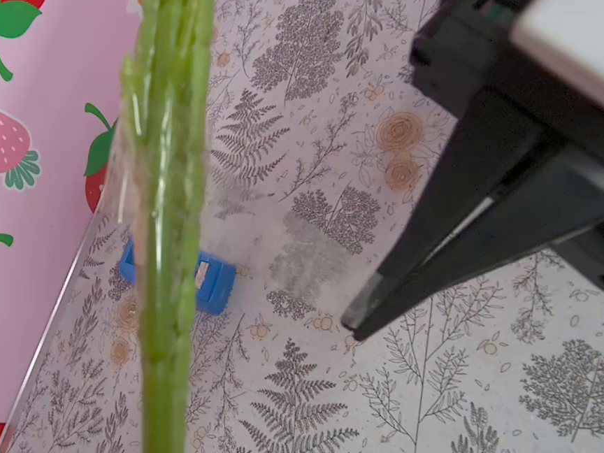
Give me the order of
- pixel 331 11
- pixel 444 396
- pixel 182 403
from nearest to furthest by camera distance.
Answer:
pixel 182 403, pixel 444 396, pixel 331 11

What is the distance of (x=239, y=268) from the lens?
0.48 m

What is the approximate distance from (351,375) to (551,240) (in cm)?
28.4

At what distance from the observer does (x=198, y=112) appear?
60mm

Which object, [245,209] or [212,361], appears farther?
[245,209]

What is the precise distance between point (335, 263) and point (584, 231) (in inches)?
11.56

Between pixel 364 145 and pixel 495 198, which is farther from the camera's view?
pixel 364 145

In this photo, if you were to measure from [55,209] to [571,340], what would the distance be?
0.50m

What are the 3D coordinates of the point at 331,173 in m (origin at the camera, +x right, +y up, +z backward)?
(0.023, 0.047, -0.478)

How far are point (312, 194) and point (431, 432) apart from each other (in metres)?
0.21

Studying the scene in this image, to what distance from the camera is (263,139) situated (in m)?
0.52

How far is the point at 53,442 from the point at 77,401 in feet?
0.17

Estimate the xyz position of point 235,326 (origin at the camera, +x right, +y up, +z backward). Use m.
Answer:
(-0.067, -0.092, -0.454)

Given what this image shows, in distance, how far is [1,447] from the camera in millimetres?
484

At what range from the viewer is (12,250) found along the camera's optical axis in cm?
47.0

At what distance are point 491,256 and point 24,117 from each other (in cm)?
49.0

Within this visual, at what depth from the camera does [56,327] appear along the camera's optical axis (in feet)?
1.75

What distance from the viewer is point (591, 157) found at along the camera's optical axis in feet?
0.44

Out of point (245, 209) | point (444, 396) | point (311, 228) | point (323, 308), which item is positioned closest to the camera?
point (444, 396)

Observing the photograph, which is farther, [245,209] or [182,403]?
[245,209]

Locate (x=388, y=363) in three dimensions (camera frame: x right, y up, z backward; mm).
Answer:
(61, -101, -403)

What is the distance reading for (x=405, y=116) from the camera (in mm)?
473

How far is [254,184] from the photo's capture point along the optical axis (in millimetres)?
504
